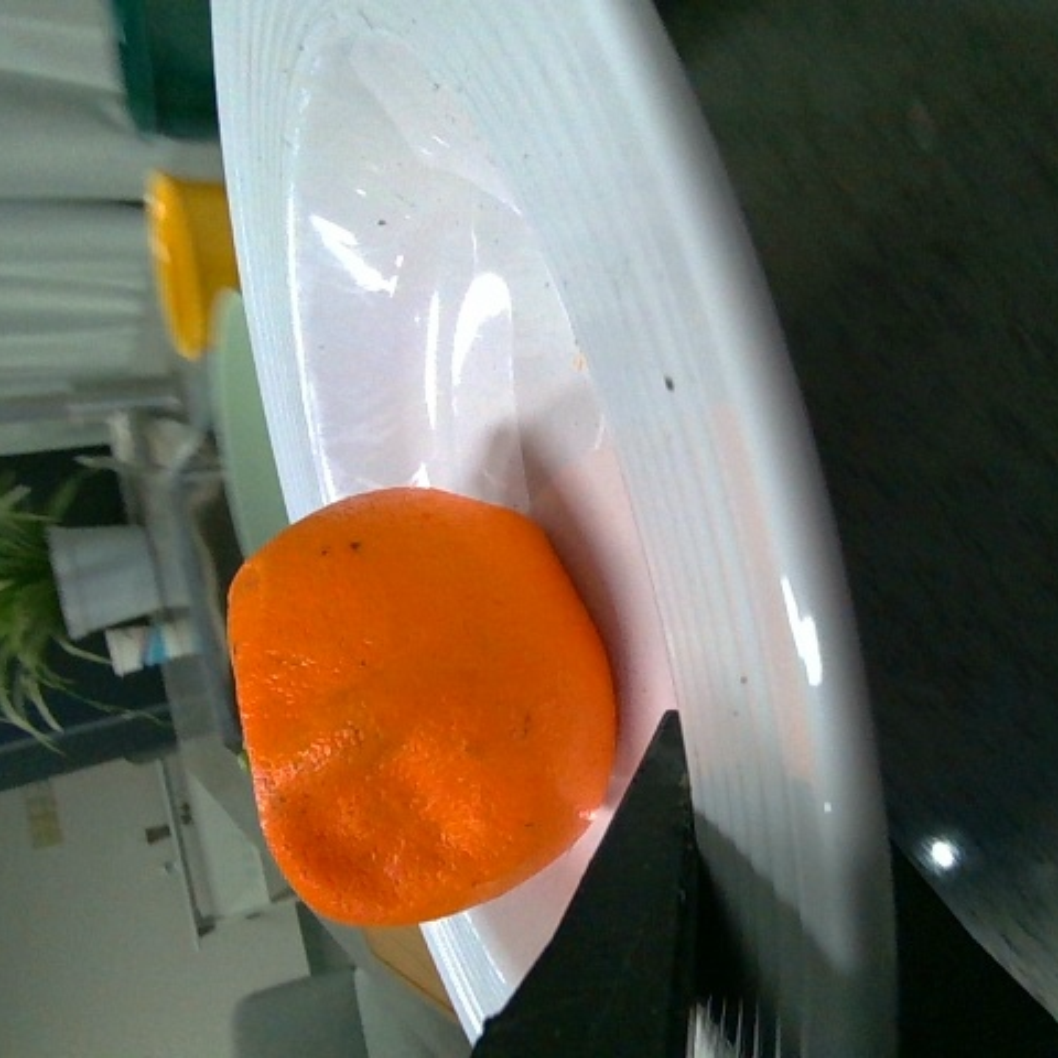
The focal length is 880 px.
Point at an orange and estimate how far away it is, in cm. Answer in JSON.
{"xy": [422, 673], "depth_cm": 13.5}
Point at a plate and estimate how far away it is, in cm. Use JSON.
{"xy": [510, 307], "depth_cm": 15.4}
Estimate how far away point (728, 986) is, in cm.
7.4
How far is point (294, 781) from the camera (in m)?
0.132
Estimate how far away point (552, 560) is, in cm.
15.9
